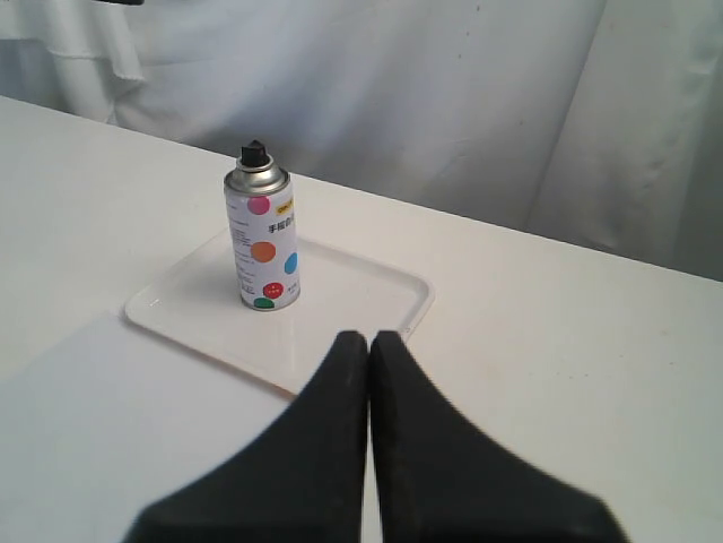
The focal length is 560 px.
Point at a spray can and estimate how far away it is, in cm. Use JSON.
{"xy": [257, 189], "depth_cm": 46.0}
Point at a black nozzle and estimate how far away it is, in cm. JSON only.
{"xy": [254, 157], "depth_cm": 46.5}
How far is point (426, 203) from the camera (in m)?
0.92
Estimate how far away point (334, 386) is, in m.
0.09
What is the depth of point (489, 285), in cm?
59.4
